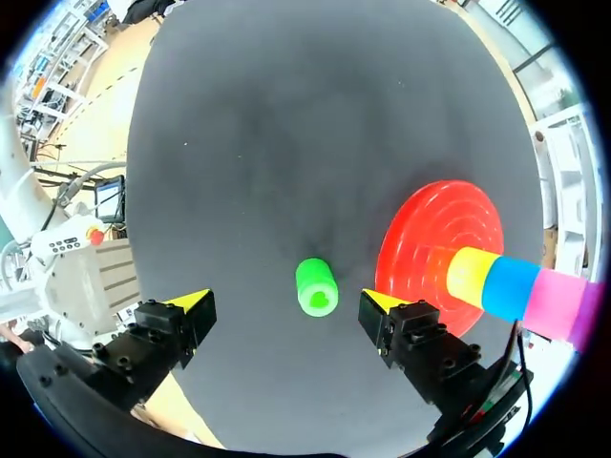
The camera sees the green cylinder at pixel (315, 286) at a depth of 4.1 inches.
Going straight from the green cylinder at pixel (315, 286) to the dark table at pixel (287, 142) covers 4.5 inches.
Between the surface at (303, 341) and the surface at (422, 298), the lens is nearest to the surface at (422, 298).
The surface at (413, 69) has a depth from the camera of 5.7 inches.
The surface at (268, 299) appears at a camera distance of 6.3 inches.
The distance between the lens and the dark table at pixel (287, 142) is 6.1 inches.
The surface at (189, 246) sits 6.4 inches from the camera.
